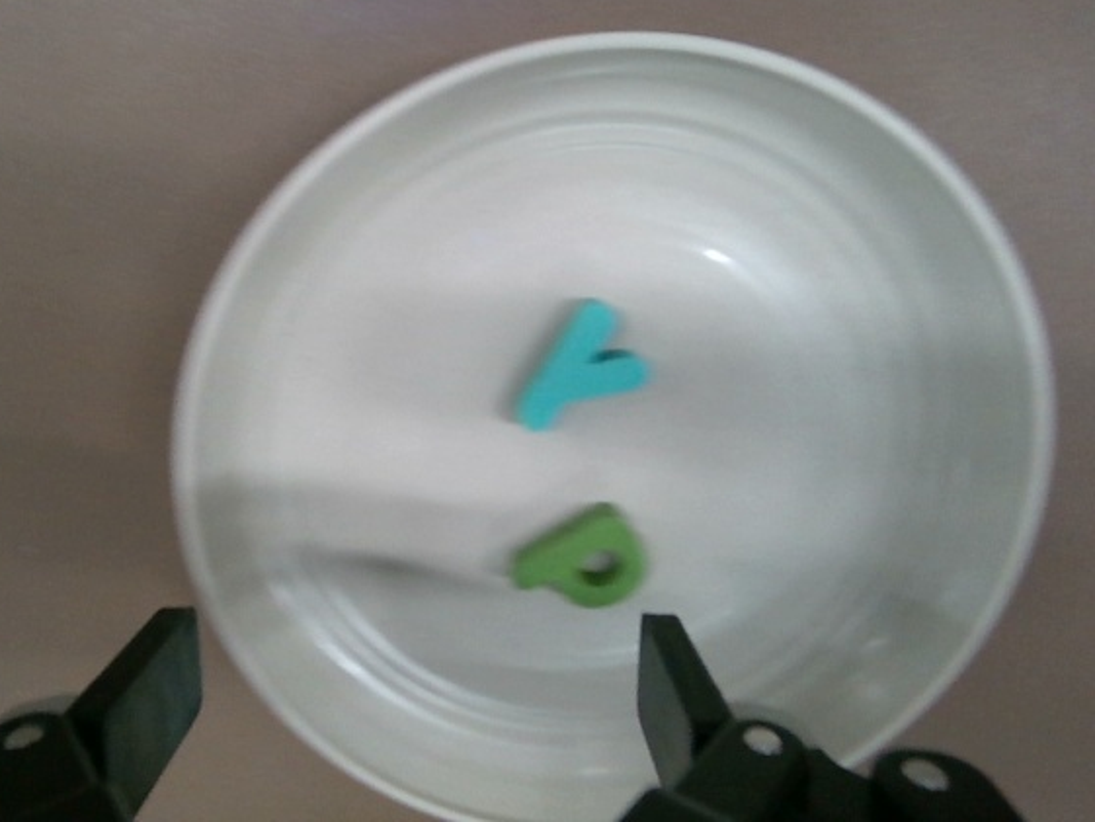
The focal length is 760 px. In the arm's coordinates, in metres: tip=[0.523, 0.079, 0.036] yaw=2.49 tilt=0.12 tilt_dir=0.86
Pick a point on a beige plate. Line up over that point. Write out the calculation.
Beige plate: pixel (237, 373)
Going straight down, the gripper lands at: (433, 551)
Error right in the image: about -0.043 m
Error up in the image: about 0.053 m
Image right, in the arm's axes = (cos(yaw), sin(yaw)) = (cos(2.49), sin(2.49)) = (-0.795, 0.606)
Image up, in the arm's axes = (-sin(yaw), cos(yaw)) = (-0.606, -0.795)
Move = error right * image right + error up * image up = -0.043 * (-0.795, 0.606) + 0.053 * (-0.606, -0.795) = (0.002, -0.068) m
Goal = tip + move = (0.523, 0.079) + (0.002, -0.068) = (0.525, 0.011) m
Distance to move = sqrt(0.002^2 + (-0.068)^2) = 0.068 m
Lined up before moving (within 0.02 m)? 0.068 >= 0.02, so no
